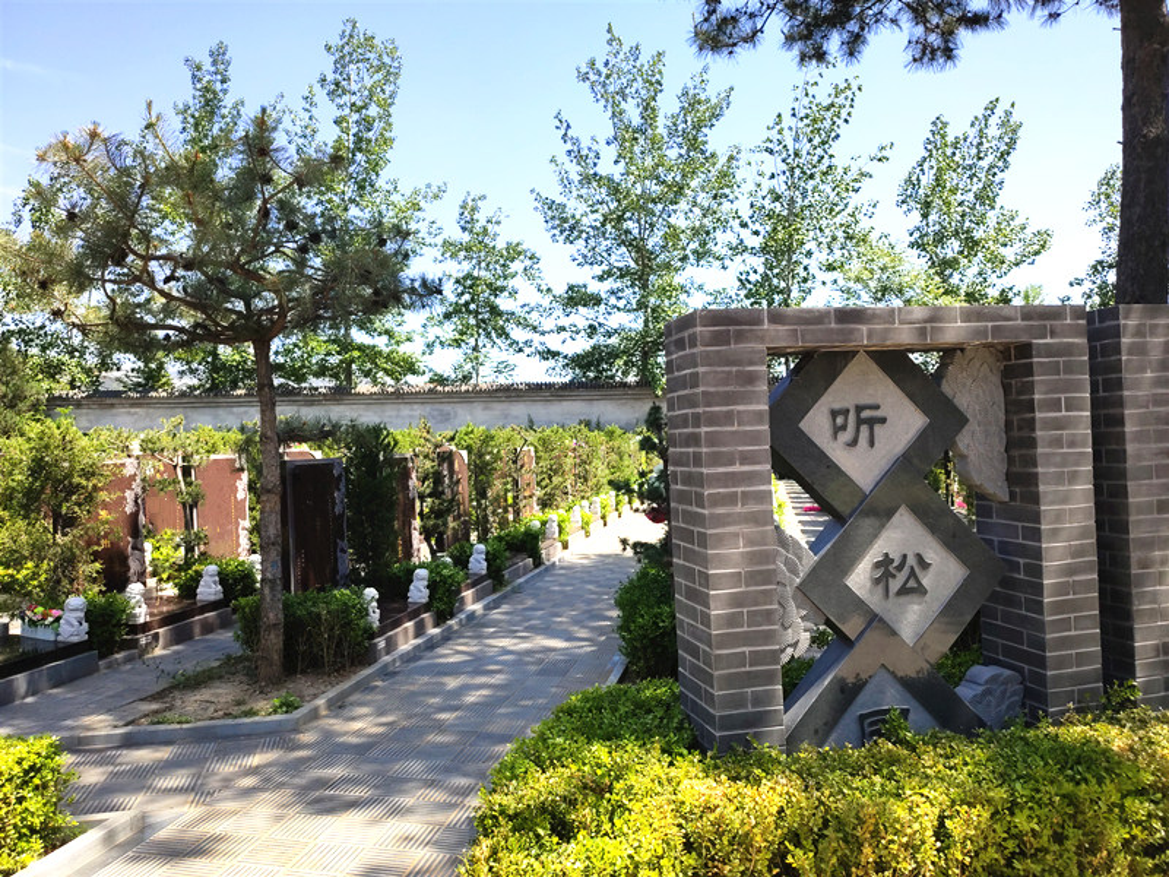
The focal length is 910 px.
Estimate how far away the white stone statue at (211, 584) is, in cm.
795.7
